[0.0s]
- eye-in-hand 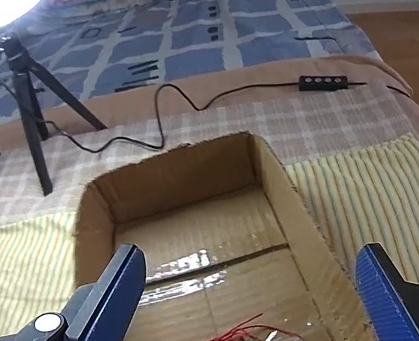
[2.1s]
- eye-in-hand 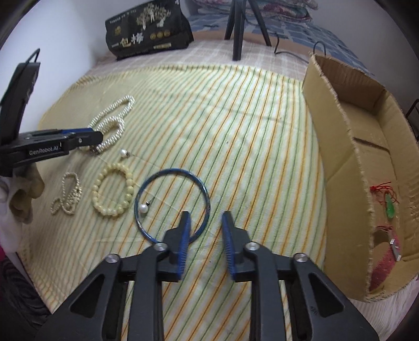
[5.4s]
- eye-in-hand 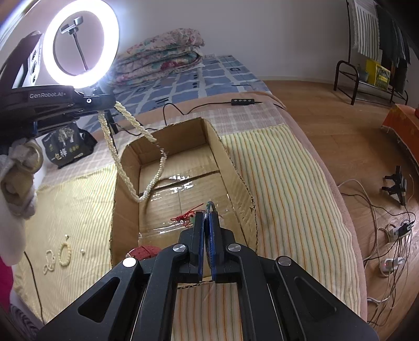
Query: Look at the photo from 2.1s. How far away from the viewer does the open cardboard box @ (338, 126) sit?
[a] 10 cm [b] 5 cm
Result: a
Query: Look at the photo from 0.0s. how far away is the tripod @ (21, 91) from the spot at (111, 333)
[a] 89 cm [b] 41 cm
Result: b
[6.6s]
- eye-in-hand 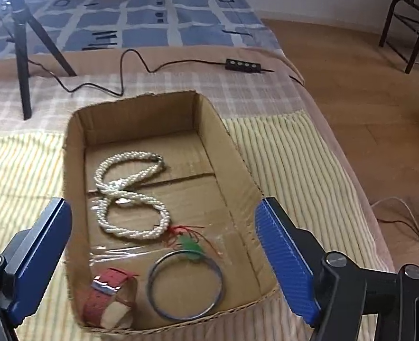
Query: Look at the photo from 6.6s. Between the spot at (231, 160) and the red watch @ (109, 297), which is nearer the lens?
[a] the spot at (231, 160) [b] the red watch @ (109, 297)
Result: b
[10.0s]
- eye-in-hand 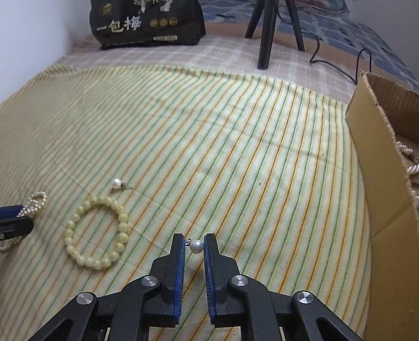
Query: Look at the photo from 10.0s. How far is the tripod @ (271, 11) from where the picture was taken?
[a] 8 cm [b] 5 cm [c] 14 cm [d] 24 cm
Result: d
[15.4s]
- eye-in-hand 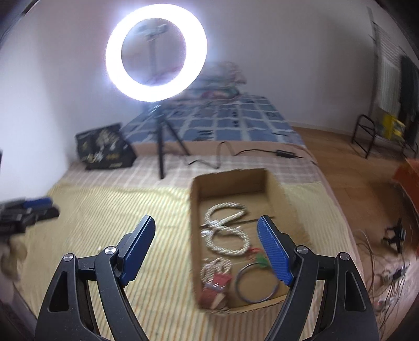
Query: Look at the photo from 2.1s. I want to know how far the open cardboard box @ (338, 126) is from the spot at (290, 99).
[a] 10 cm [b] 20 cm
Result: a
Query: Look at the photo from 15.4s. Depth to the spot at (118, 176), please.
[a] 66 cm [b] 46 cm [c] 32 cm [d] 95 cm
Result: b
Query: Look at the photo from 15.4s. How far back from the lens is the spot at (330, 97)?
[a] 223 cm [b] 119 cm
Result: b
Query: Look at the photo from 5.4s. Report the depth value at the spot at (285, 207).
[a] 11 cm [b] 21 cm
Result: b
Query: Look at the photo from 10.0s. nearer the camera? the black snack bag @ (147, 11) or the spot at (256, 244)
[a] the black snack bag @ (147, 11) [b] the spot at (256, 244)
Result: b
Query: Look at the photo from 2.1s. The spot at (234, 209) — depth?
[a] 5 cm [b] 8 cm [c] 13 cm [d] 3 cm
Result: c
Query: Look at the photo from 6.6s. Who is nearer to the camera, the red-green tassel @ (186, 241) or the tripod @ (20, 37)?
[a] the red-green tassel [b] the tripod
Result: a
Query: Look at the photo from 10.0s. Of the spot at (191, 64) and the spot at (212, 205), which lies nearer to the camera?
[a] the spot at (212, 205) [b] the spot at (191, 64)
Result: a
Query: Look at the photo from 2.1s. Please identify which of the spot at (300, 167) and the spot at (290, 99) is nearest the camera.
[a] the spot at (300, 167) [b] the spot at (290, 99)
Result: a
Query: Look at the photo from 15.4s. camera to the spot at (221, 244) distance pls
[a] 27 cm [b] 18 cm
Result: a
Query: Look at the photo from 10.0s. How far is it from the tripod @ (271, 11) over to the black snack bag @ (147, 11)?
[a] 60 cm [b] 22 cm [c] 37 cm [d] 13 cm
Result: b
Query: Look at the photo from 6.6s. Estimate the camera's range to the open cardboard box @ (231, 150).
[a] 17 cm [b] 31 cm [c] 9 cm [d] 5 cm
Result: b
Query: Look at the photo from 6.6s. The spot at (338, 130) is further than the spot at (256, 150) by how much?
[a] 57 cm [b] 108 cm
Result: a
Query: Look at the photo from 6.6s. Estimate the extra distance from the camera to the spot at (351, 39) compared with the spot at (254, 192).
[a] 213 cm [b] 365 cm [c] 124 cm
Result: c
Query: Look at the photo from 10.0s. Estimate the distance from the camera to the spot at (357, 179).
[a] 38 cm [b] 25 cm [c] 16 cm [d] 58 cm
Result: c
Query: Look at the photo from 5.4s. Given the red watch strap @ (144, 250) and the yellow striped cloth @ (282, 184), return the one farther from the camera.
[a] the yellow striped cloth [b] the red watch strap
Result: a
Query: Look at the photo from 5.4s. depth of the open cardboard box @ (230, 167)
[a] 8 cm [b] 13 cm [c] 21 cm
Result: c
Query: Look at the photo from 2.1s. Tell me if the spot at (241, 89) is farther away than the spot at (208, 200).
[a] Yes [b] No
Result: a
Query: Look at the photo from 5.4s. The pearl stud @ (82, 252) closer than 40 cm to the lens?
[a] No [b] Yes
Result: b
